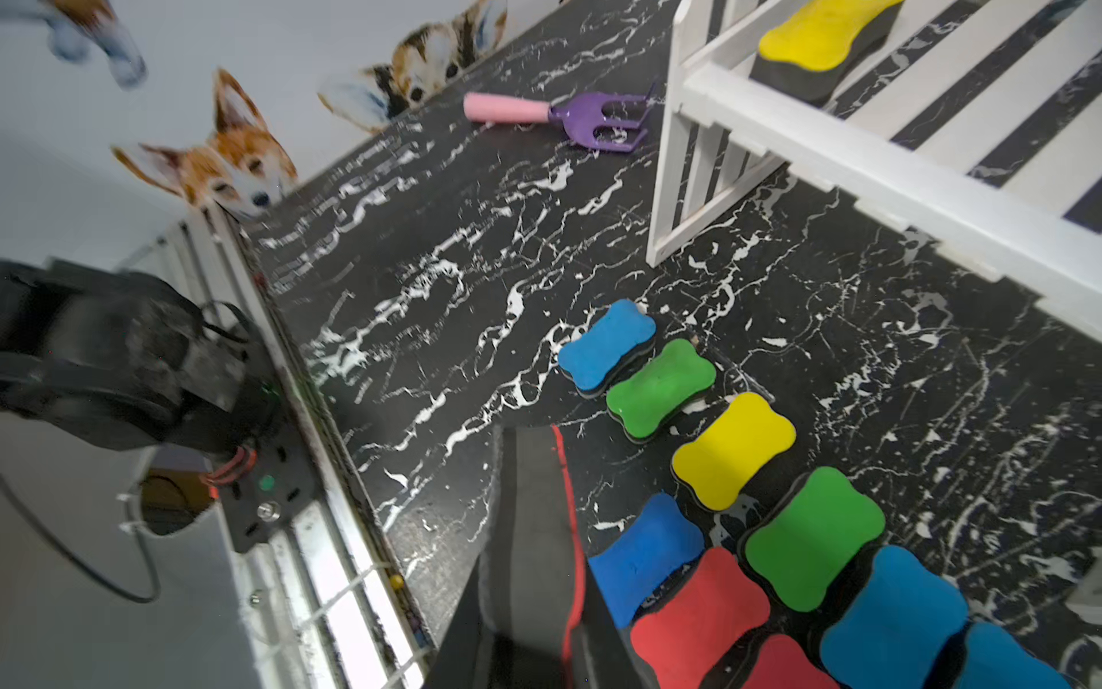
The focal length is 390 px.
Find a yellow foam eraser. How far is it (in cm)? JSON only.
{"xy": [752, 434], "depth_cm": 23.3}
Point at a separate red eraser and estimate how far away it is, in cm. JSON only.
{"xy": [683, 637], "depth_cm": 19.8}
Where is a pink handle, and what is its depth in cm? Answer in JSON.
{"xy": [484, 106], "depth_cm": 43.6}
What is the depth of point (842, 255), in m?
0.29
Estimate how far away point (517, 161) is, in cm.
41.3
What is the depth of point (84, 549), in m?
0.31
